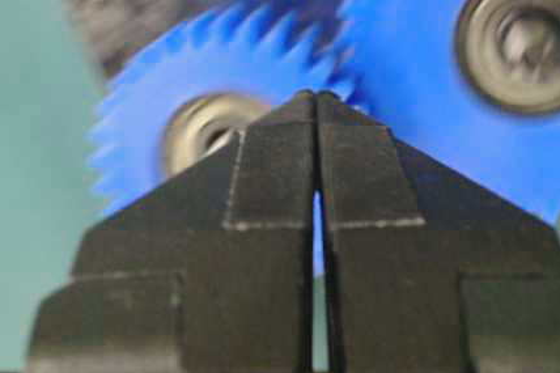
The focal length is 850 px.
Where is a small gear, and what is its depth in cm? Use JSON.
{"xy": [227, 64], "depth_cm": 17.7}
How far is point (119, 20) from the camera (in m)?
0.229
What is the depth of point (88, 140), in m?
0.267
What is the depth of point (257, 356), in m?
0.080
